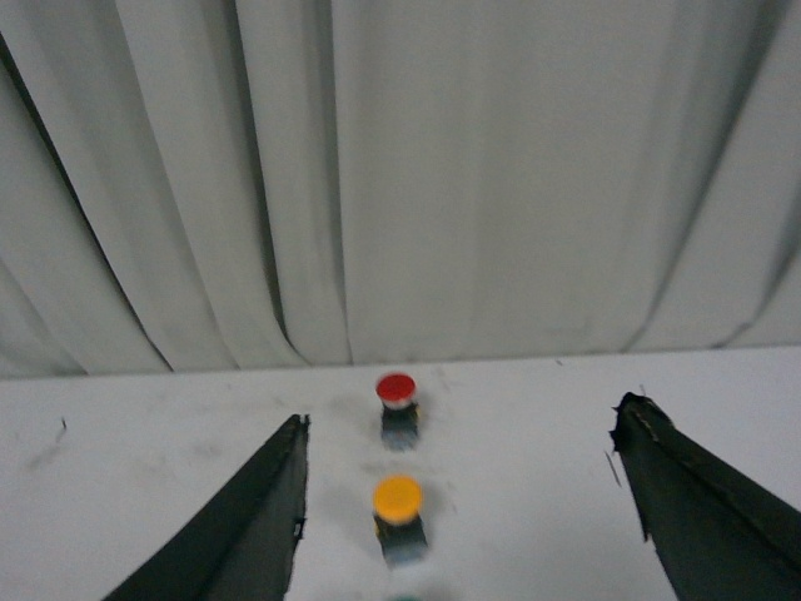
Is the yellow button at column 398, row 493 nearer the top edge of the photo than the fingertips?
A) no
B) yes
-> A
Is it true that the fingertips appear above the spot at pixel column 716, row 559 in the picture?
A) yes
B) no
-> A
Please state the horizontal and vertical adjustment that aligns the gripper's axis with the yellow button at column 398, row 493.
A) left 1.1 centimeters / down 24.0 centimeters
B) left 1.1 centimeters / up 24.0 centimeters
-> A
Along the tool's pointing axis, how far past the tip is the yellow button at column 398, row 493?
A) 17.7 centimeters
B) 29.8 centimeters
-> A
